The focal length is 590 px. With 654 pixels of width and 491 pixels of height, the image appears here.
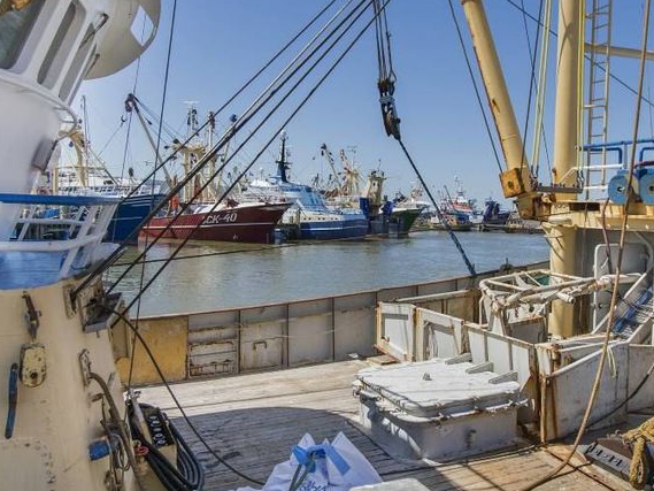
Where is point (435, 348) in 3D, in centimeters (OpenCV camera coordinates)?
(148, 142, 809)

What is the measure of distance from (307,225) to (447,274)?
64.8ft

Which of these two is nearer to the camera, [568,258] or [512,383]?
[512,383]

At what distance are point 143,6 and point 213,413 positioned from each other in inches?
189

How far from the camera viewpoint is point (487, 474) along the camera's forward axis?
5568 mm

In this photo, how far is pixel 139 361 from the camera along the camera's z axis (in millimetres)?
8685

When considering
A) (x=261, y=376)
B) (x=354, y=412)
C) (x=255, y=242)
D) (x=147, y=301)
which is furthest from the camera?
(x=255, y=242)

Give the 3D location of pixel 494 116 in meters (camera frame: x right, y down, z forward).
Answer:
(2.88, -2.21, 10.08)

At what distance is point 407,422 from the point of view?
19.0 ft

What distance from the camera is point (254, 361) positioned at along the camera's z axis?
9.37 metres

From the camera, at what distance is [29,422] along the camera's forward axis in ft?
10.2

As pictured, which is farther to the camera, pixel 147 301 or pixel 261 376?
pixel 147 301

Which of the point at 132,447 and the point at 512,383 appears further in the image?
the point at 512,383

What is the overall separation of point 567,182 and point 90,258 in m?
8.79

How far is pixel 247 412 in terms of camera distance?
24.1 ft

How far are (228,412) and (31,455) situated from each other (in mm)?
4421

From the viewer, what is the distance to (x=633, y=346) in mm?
6875

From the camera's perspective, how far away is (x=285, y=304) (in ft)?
32.1

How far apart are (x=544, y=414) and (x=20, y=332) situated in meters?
5.14

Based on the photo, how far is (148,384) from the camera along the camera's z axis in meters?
8.47

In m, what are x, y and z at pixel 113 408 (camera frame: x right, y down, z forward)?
(-1.33, 1.02, 3.69)

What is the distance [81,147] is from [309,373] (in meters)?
13.4

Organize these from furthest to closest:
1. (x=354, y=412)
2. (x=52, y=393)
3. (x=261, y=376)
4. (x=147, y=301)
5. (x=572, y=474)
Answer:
(x=147, y=301) → (x=261, y=376) → (x=354, y=412) → (x=572, y=474) → (x=52, y=393)
